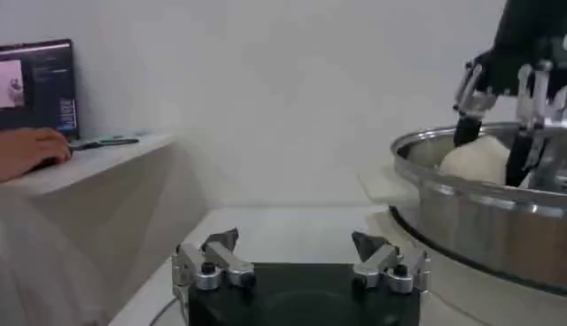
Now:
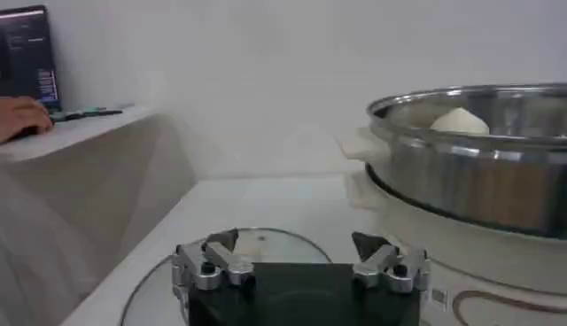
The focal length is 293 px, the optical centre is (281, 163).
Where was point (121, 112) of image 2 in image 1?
[138, 140]
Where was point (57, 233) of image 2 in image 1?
[68, 258]
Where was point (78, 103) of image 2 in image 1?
[96, 130]
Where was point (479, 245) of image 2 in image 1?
[525, 305]
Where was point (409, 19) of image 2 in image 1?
[426, 50]
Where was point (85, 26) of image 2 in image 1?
[107, 57]
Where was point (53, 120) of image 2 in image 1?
[71, 150]
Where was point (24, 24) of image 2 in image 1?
[50, 56]
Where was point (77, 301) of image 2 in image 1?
out of view
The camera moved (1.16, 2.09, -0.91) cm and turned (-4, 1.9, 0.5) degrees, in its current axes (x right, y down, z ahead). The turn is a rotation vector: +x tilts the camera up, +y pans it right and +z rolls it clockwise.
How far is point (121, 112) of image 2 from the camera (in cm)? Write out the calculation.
Same point in image 1: (138, 140)
Lens distortion: small
Without the rotation = (138, 140) rotated by (4, -1.9, -0.5) degrees = (124, 120)
Parallax in y = 120 − 112 = 8 px, too small to triangulate
Estimated depth ≈ 65.5 cm
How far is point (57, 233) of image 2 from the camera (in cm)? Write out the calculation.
Same point in image 1: (68, 258)
Lens distortion: small
Without the rotation = (68, 258) rotated by (4, -1.9, -0.5) degrees = (58, 240)
Parallax in y = 240 − 233 = 7 px, too small to triangulate
Estimated depth ≈ 94.0 cm
